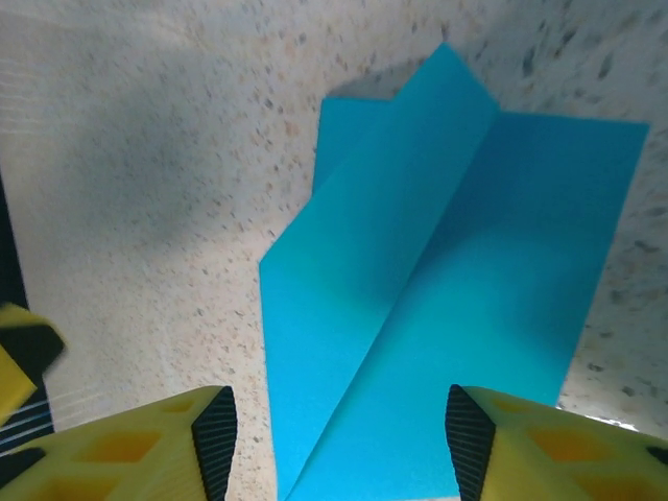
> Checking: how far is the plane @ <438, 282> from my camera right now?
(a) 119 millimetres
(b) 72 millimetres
a
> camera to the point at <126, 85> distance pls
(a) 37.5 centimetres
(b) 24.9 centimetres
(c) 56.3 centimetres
b
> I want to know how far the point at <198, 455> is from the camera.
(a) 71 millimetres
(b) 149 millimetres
a
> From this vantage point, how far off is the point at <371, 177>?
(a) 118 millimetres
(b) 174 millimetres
a
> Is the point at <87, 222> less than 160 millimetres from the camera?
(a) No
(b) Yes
a
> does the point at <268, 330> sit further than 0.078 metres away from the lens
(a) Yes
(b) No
a
